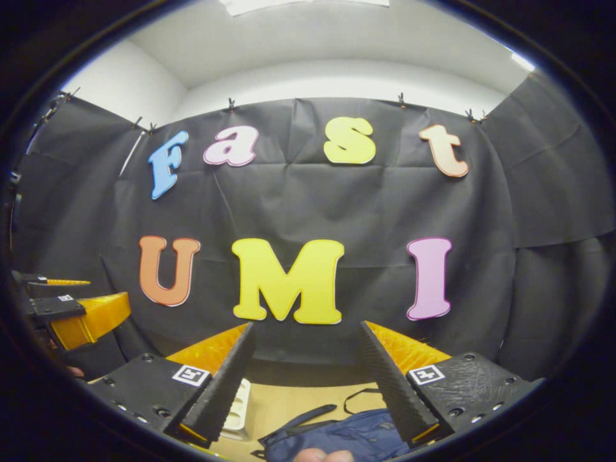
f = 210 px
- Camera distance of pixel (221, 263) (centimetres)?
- 66.1 centimetres, roughly.
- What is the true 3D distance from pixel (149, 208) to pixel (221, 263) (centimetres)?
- Estimated: 48.7 centimetres.
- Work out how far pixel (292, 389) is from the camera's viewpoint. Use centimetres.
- Close to 58.4 centimetres.
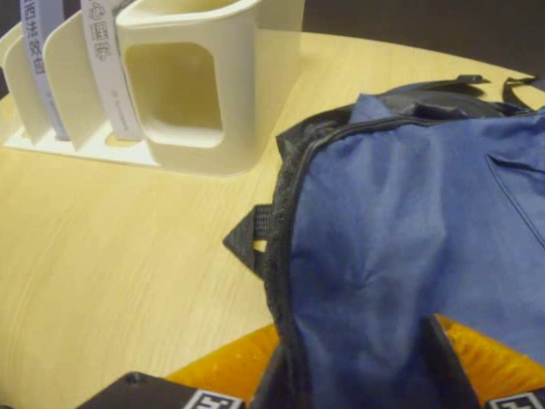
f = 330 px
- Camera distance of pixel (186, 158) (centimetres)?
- 31.1 centimetres, roughly.
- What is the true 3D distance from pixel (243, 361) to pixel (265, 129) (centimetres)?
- Estimated: 26.3 centimetres.
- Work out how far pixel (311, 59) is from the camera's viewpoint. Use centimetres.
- Close to 49.2 centimetres.
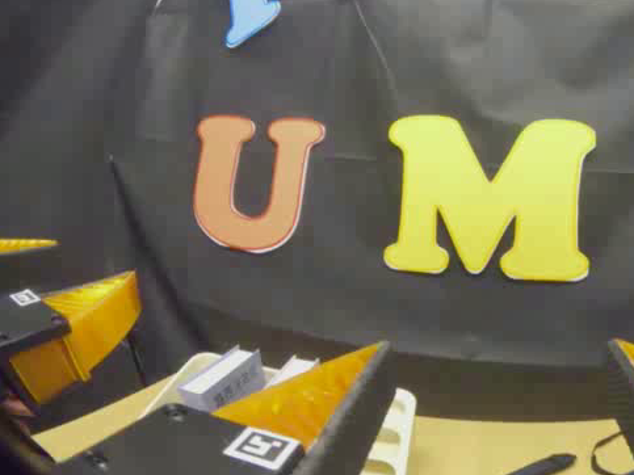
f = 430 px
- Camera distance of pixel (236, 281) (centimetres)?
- 93.7 centimetres, roughly.
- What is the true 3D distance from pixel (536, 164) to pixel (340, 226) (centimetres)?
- Estimated: 37.5 centimetres.
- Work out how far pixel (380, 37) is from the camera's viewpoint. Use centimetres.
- Close to 74.6 centimetres.
